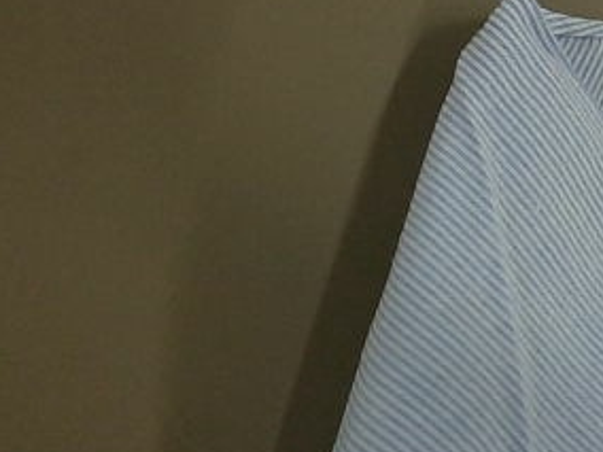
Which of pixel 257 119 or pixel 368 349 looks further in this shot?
pixel 257 119

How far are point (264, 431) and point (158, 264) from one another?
0.05 metres

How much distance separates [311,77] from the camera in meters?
0.29

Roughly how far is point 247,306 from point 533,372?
8.3cm

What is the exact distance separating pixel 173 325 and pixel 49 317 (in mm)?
31

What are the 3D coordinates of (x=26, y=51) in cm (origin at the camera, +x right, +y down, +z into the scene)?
(-7.2, -4.7, 27.2)

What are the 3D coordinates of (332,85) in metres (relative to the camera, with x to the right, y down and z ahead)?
(0.009, -0.041, 0.289)

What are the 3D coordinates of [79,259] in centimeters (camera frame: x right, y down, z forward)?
(-5.7, 0.8, 27.0)

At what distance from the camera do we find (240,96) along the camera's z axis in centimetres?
28.3

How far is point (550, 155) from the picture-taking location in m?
0.29

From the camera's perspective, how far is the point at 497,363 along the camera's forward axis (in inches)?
10.63

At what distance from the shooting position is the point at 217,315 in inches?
10.87

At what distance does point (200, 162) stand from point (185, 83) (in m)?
0.02

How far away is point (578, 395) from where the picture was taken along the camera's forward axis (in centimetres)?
29.0

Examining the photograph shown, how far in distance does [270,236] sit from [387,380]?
0.05 m

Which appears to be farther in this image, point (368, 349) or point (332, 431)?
point (332, 431)

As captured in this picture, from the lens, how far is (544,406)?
28.2 centimetres

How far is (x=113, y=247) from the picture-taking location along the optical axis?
27.2cm

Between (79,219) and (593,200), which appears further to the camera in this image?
(593,200)

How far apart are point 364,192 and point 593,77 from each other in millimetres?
84

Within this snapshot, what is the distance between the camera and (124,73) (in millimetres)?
276
